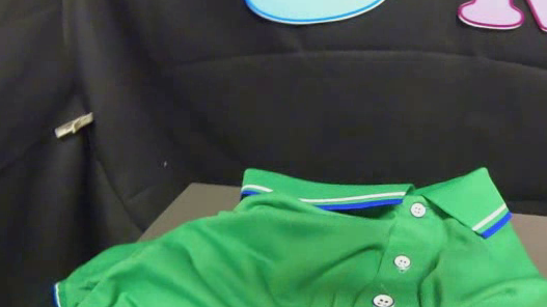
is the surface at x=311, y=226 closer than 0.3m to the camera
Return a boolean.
True

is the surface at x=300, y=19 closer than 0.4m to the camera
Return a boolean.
False

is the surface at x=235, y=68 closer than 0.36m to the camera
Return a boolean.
False

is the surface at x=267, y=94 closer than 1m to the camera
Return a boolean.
True

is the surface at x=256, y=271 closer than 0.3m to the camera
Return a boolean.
True

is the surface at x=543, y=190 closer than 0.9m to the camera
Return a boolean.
True

